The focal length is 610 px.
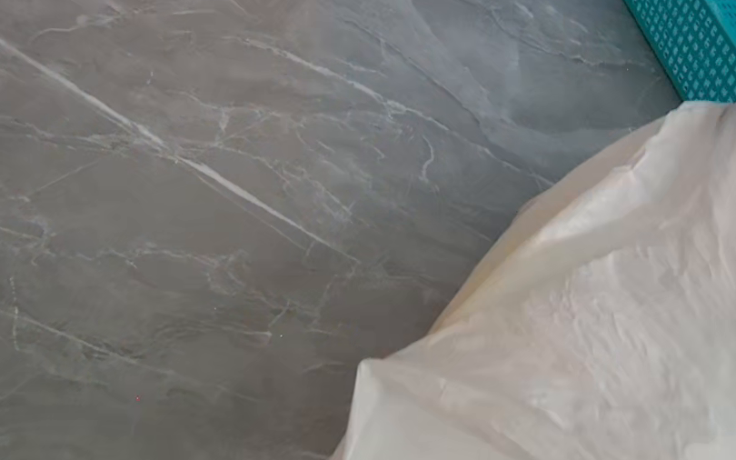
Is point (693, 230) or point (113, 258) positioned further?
point (113, 258)

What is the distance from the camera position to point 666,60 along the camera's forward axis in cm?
55.3

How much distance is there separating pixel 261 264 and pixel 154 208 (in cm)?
7.2

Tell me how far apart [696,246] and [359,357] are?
236 millimetres

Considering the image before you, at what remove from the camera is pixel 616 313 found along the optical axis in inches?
7.54

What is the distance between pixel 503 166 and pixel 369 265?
137 millimetres

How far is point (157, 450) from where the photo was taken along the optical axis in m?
0.349

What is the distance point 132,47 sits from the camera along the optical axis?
0.481m

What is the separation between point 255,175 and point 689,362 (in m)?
0.324

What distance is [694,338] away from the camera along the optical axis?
0.174 m

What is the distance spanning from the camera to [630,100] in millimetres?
535

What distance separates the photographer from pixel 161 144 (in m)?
0.442

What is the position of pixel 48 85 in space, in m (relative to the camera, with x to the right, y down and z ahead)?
(-0.198, -0.090, 0.453)

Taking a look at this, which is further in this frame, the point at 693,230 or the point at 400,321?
the point at 400,321

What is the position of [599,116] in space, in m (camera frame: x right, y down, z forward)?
(0.209, -0.096, 0.517)

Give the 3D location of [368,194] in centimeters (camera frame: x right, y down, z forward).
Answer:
(0.4, -2.5, 44.3)

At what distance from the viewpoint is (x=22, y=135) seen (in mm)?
433

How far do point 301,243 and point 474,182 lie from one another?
136 millimetres

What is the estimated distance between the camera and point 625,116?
52.2 cm

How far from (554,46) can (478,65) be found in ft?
0.297
